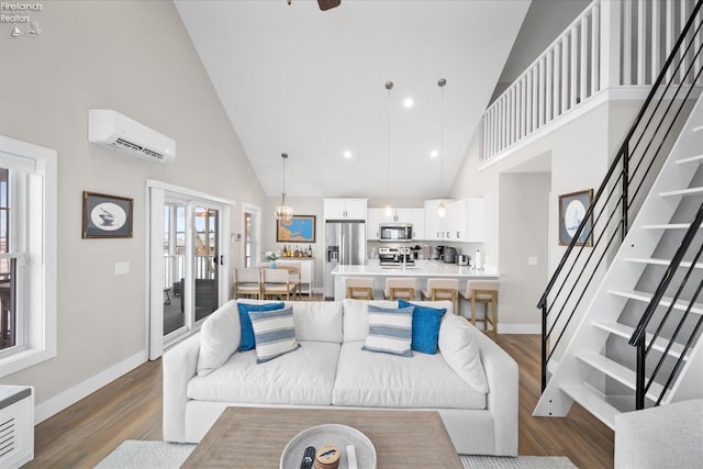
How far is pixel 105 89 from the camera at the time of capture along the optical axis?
122 inches

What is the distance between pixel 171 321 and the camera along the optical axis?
454 cm

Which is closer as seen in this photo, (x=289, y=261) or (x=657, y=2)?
(x=657, y=2)

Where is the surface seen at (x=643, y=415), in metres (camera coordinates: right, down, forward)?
(1.28, 0.80, 1.51)

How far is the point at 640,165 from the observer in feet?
9.16

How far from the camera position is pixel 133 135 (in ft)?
10.3

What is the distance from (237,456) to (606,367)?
237 centimetres

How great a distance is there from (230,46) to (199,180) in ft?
6.12

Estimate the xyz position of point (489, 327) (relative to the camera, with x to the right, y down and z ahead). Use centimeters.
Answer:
(203, 137, 506)

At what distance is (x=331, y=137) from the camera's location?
6227mm

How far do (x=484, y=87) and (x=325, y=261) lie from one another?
4.39 m

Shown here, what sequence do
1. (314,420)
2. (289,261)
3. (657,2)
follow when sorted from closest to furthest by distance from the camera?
(314,420)
(657,2)
(289,261)

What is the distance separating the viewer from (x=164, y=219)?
4160 millimetres

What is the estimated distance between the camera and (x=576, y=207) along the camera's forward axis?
3.29 metres

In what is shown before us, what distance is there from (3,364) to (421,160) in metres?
6.21

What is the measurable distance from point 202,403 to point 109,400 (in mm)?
1261

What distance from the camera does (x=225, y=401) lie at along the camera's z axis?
2.26 meters

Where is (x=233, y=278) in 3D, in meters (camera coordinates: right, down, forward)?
(-2.07, 0.77, 6.04)

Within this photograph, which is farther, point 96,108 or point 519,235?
point 519,235

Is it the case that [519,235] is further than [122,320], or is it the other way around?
[519,235]

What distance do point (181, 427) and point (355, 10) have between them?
4613mm

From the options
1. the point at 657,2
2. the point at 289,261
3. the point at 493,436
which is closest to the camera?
the point at 493,436

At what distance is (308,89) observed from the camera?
17.5 feet
